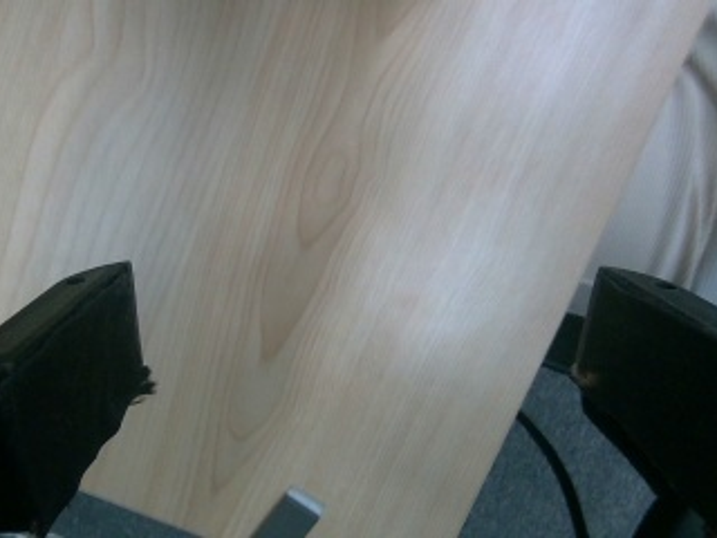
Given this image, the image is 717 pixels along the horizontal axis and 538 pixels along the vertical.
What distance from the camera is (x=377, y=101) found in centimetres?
21.3

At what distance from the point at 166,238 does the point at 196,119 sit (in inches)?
2.15

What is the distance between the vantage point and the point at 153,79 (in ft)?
0.677

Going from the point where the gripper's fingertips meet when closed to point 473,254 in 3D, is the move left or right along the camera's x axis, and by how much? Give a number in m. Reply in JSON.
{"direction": "right", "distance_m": 0.052}

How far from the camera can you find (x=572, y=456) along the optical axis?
84.8 cm

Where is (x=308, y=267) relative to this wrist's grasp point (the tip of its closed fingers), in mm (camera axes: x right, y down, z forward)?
(-22, -8, 106)

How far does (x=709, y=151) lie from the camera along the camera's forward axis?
0.267 meters

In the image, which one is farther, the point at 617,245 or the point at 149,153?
the point at 617,245

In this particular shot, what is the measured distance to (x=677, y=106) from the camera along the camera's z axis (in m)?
0.267

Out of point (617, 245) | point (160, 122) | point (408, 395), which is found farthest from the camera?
point (617, 245)

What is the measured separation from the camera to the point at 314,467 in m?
0.231

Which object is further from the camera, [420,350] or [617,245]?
[617,245]

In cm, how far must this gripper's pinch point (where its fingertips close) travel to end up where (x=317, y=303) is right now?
11.0

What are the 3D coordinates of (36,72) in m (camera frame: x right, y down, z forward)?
(-0.143, -0.088, 0.203)

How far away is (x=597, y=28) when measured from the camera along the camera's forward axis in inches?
8.51

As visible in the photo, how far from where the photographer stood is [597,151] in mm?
222

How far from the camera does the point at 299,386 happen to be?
8.91 inches

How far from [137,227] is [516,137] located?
17.3 centimetres

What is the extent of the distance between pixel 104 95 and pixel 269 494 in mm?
201

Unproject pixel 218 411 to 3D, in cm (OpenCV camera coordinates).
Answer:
(-6.7, 6.8, 22.6)

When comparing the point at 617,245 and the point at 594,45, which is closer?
the point at 594,45

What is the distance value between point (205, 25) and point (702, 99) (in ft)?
0.831

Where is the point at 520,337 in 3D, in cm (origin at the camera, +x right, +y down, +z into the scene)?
(7.4, 3.1, 23.0)

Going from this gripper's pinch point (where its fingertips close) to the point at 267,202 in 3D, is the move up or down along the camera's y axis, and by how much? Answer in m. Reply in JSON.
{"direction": "up", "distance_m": 0.037}

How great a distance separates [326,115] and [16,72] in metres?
0.140

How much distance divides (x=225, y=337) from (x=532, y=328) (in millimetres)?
141

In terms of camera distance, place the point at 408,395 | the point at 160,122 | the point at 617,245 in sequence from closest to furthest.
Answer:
the point at 160,122, the point at 408,395, the point at 617,245
